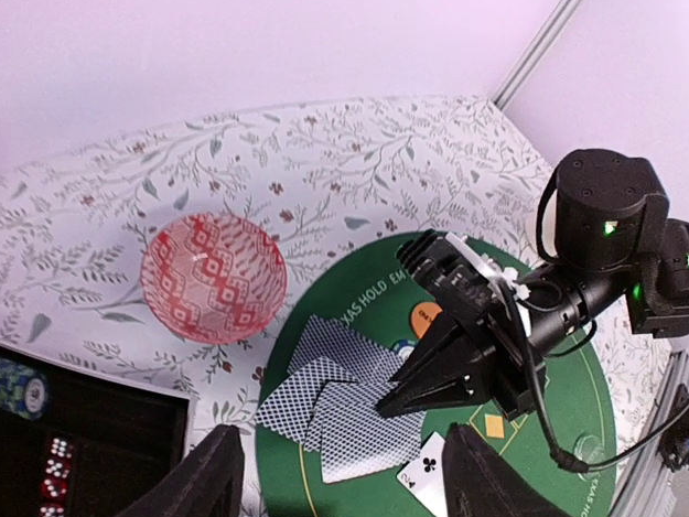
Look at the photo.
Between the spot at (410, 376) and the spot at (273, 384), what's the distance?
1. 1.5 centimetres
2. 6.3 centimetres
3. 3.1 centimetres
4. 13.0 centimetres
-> 4
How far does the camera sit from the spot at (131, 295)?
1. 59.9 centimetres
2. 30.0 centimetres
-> 2
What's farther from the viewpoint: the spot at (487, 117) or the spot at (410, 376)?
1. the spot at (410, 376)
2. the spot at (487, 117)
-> 2
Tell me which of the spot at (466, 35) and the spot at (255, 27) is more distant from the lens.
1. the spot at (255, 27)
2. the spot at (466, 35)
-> 2
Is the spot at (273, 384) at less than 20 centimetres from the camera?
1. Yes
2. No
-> 2
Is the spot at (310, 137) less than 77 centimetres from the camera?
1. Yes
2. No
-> 1
